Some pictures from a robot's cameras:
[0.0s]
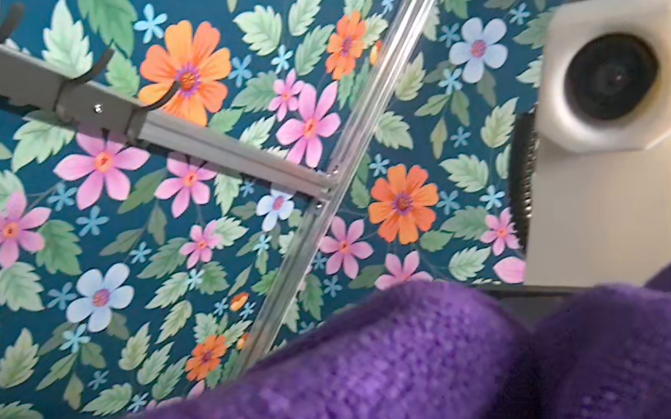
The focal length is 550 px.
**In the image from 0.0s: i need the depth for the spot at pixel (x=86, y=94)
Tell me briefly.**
539 mm from the camera.

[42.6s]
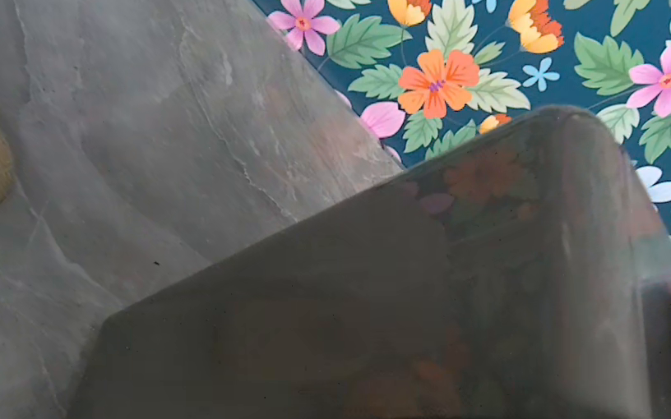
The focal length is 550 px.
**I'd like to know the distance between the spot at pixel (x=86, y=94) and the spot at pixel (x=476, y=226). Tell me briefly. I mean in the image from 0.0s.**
My estimate is 574 mm.

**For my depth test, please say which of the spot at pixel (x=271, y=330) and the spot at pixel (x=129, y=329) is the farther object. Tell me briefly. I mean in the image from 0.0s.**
The spot at pixel (x=271, y=330) is the more distant one.

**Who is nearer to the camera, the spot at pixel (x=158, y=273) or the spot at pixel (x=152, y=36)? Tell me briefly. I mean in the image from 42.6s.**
That would be the spot at pixel (x=158, y=273).

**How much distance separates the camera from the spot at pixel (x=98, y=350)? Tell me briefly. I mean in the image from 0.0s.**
Roughly 715 mm from the viewpoint.

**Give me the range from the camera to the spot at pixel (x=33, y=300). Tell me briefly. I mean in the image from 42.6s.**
Approximately 293 mm.

